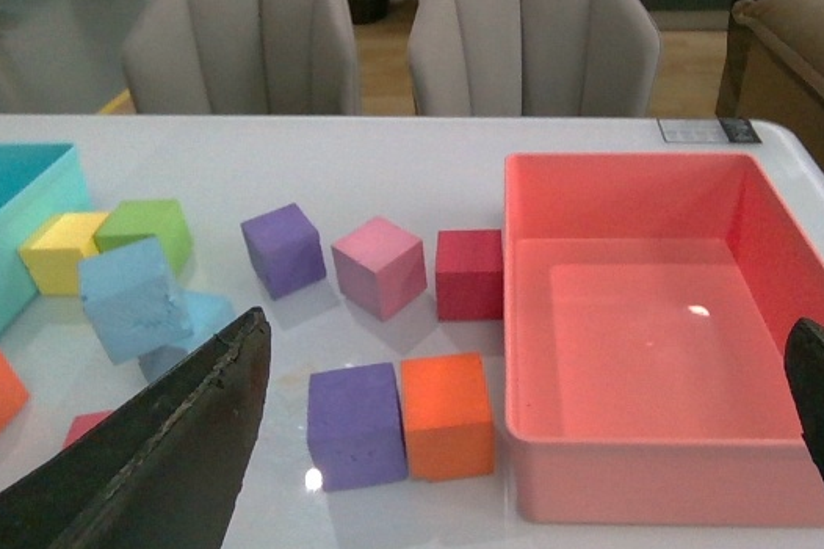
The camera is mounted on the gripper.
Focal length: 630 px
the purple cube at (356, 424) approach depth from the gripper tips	20.9 centimeters
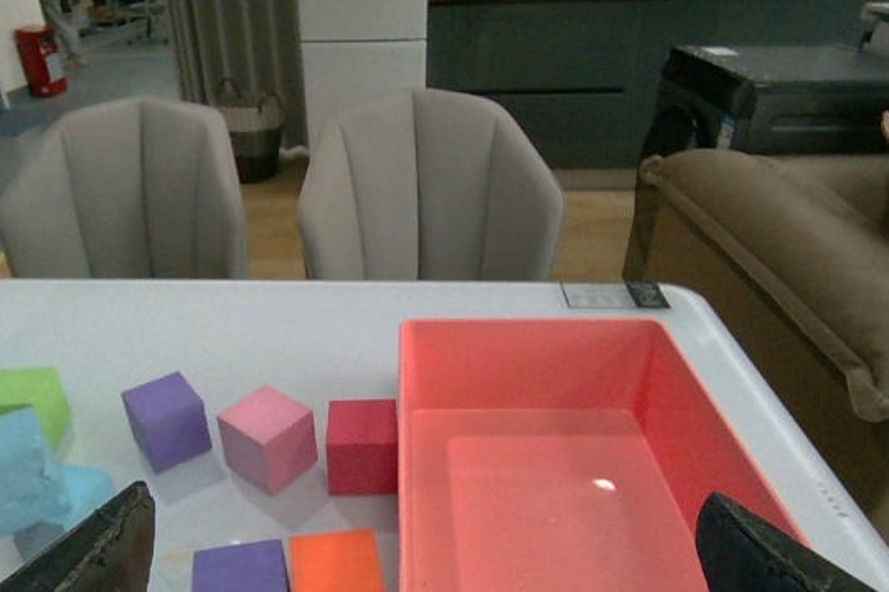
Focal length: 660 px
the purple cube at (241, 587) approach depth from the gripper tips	22.1 centimeters
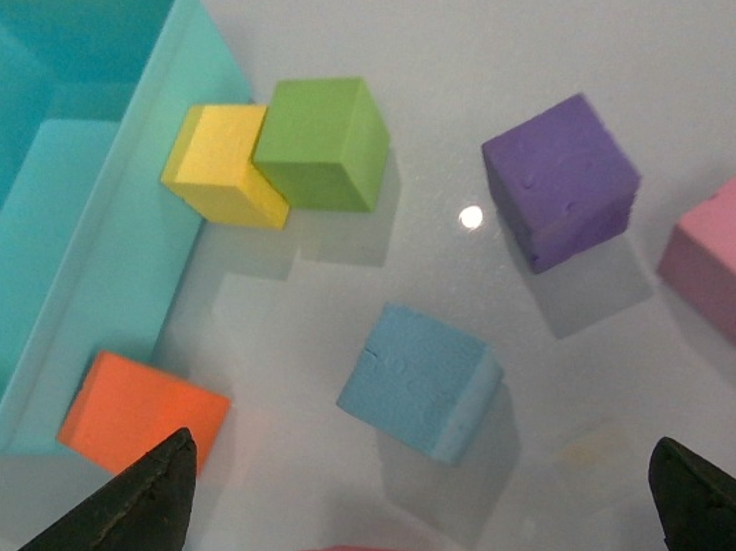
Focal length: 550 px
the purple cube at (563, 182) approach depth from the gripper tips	19.7 centimeters
